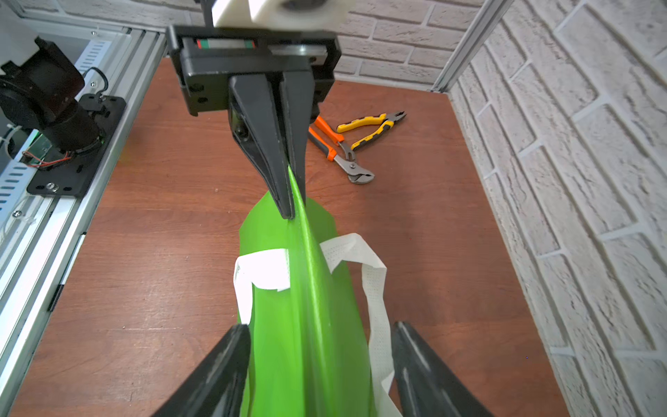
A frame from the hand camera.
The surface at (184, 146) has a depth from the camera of 0.421 m.
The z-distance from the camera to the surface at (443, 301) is 0.375 m.
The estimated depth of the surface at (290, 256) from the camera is 0.150 m.
